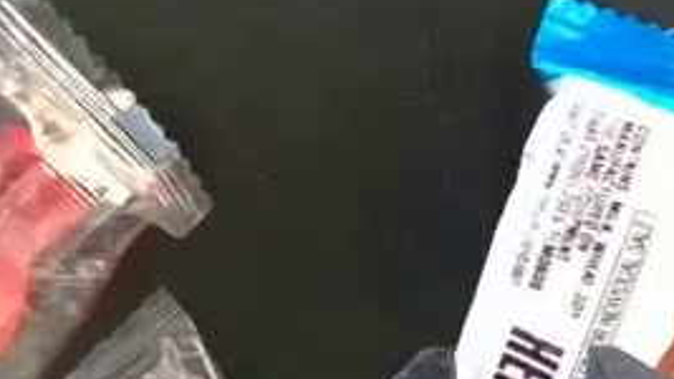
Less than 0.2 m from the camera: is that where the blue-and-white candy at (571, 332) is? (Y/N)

Y.

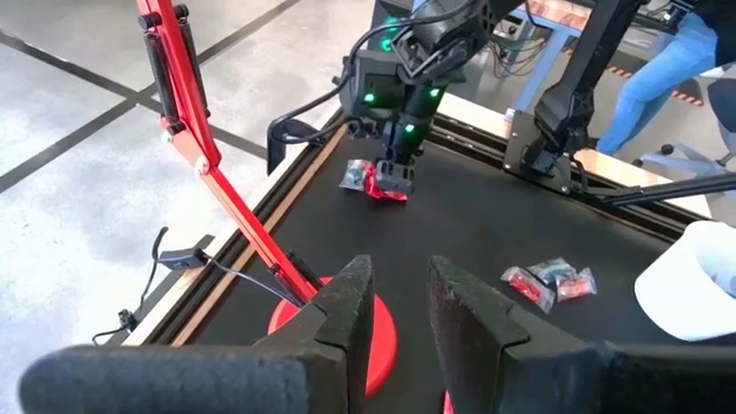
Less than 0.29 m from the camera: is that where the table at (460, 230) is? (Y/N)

N.

